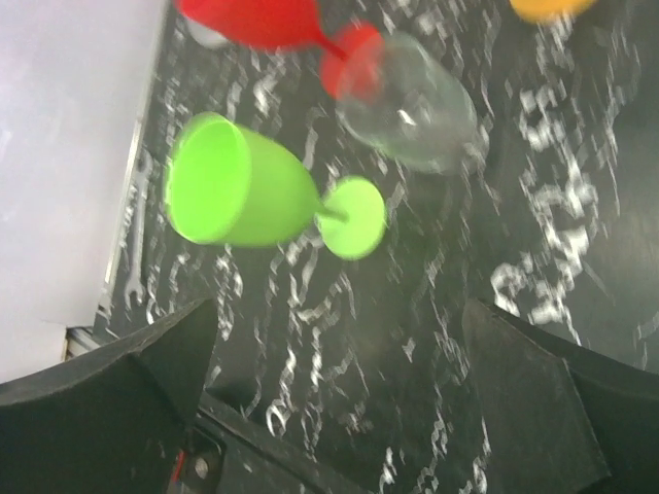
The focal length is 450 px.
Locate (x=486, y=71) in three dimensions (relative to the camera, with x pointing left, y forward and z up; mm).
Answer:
(-126, 355, 141)

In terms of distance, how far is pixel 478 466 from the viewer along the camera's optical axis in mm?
326

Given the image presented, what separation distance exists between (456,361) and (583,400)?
283 mm

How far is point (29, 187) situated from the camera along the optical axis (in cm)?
67.5

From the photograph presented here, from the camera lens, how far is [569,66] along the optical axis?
1.036 ft

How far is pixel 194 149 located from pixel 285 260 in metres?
0.182

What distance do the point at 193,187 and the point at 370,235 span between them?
161mm

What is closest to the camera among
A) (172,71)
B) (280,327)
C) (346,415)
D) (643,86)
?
(643,86)

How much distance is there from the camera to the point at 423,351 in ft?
1.191

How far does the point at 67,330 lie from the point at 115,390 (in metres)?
0.777

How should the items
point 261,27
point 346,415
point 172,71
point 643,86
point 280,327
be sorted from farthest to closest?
1. point 172,71
2. point 280,327
3. point 346,415
4. point 261,27
5. point 643,86

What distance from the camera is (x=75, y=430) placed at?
0.081 m

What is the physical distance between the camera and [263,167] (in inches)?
11.05

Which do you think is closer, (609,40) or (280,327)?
(609,40)

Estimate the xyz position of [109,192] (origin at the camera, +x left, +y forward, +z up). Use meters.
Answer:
(0.373, 0.768, 0.092)

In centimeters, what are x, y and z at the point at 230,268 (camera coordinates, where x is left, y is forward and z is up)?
(11.5, 52.4, -2.5)

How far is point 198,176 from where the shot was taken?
1.059 feet

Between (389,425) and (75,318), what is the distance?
2.017ft

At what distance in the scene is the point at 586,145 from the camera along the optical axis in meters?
0.304

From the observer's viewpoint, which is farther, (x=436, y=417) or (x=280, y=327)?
(x=280, y=327)

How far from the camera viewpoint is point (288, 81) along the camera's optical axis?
49.6 centimetres

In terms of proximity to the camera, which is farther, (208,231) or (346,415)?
(346,415)

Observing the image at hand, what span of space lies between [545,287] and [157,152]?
55.0cm
